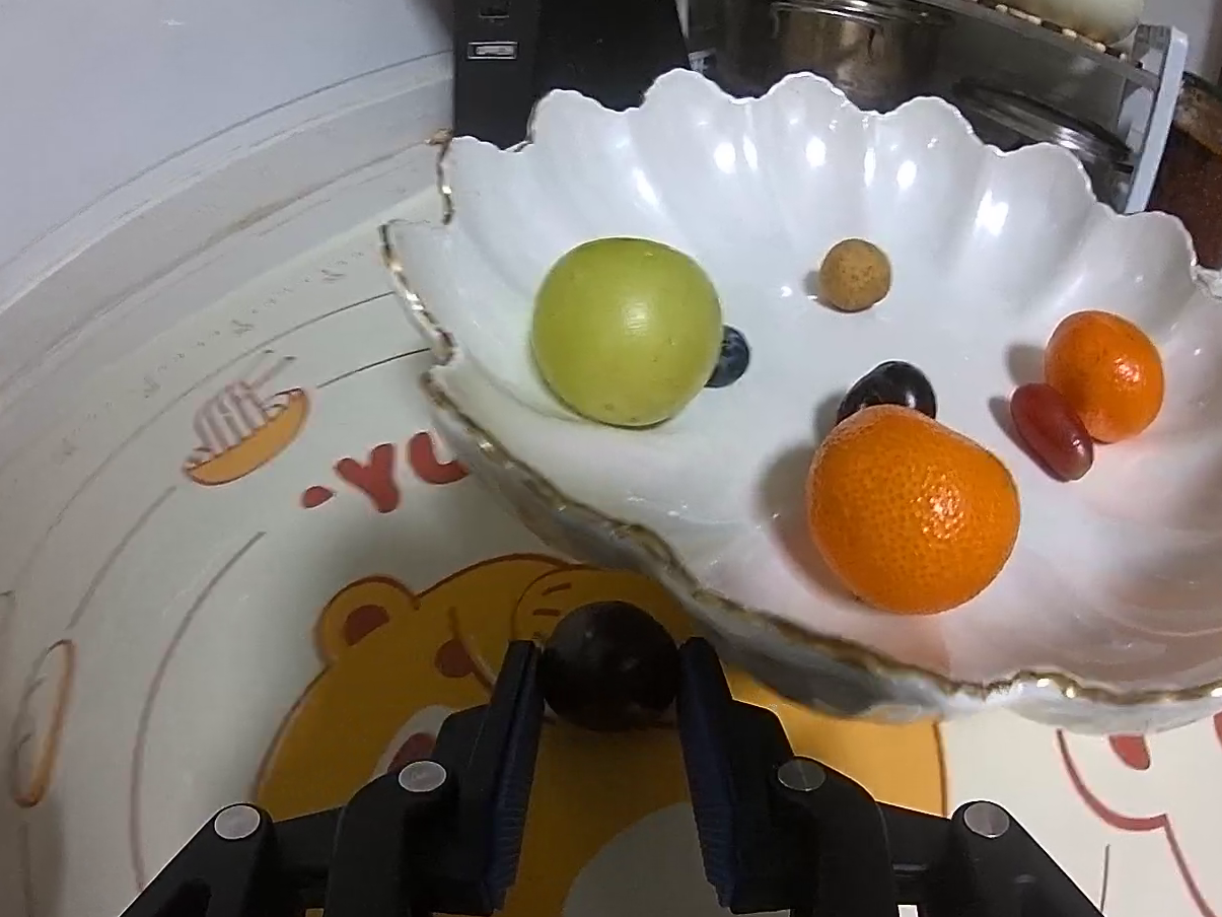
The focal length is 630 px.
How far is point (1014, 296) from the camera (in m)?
0.214
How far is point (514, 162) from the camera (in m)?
0.185
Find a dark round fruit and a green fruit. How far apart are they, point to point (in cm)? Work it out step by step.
Dark round fruit: pixel (606, 672), depth ≈ 11.1 cm
Green fruit: pixel (629, 314), depth ≈ 14.1 cm
Offset in the image plane ≈ 7.4 cm
Depth offset = 14.1 - 11.1 = 3.0 cm
Total distance = sqrt(offset in the image plane^2 + depth offset^2) = sqrt(7.4^2 + 3.0^2) = 8.0 cm
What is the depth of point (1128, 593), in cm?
12.3
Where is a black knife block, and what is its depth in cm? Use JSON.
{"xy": [584, 16], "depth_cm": 29.7}
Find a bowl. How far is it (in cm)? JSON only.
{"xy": [1096, 626], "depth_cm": 11.7}
